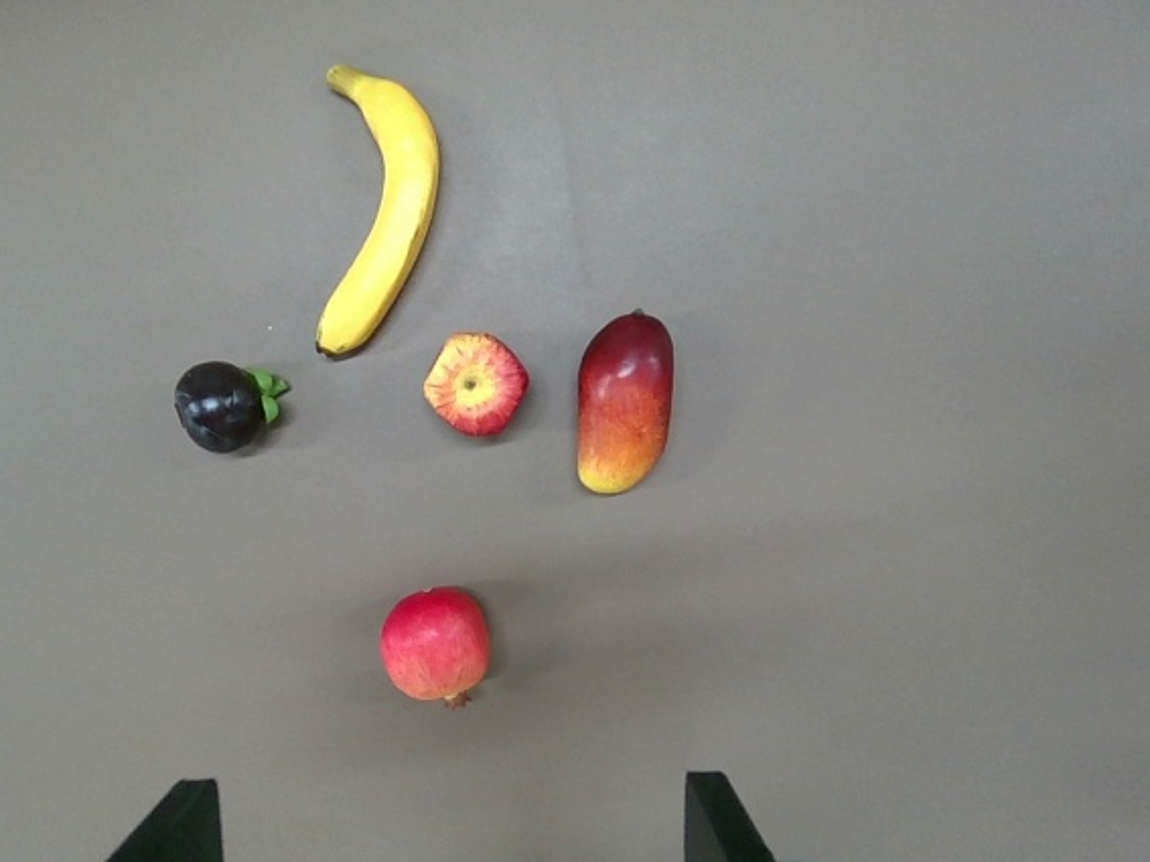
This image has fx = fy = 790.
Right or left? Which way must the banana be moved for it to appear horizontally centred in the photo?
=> Right.
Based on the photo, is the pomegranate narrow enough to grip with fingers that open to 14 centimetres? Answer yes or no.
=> Yes.
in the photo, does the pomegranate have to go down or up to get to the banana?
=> Up.
